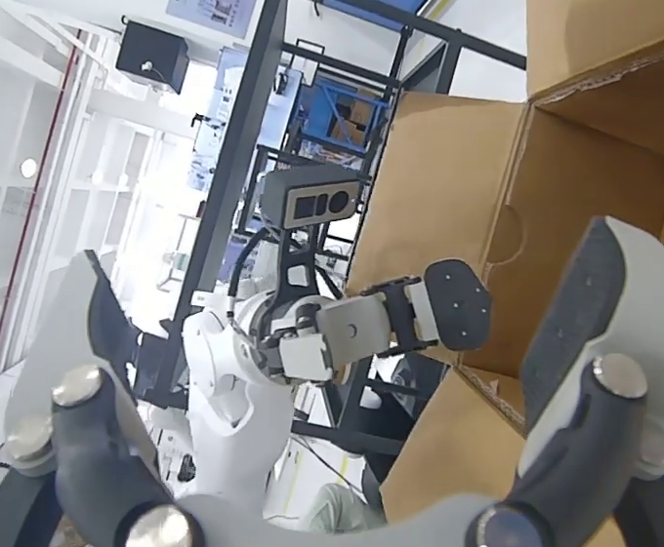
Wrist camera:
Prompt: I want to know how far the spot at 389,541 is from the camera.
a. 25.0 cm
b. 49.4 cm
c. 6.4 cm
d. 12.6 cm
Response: c.

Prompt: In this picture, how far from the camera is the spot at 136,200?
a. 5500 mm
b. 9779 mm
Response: a.

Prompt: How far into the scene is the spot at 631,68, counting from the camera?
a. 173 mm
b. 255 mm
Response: b.

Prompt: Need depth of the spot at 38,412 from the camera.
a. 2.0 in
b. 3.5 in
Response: b.

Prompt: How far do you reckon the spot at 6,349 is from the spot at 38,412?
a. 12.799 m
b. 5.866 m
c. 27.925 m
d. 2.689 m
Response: b.

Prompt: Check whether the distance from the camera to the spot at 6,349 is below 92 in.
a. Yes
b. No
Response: b.

